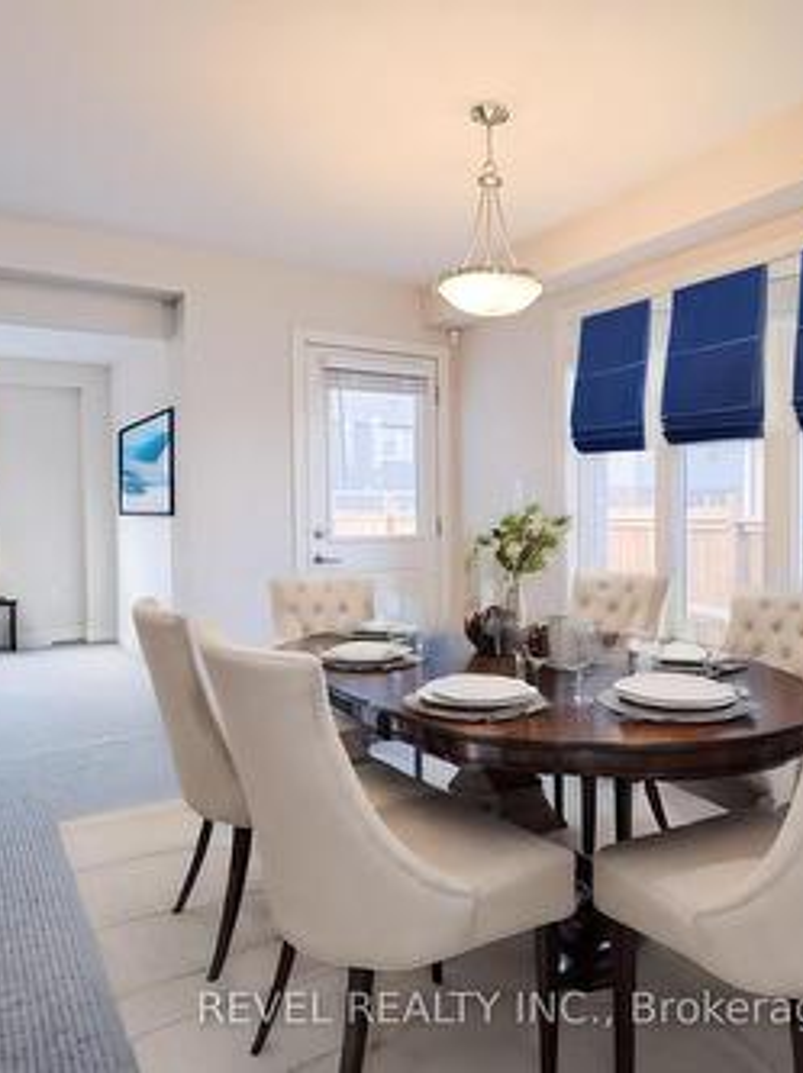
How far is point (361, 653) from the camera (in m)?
2.40
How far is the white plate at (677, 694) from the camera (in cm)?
185.4
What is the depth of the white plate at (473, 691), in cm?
187.6
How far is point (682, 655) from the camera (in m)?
2.36
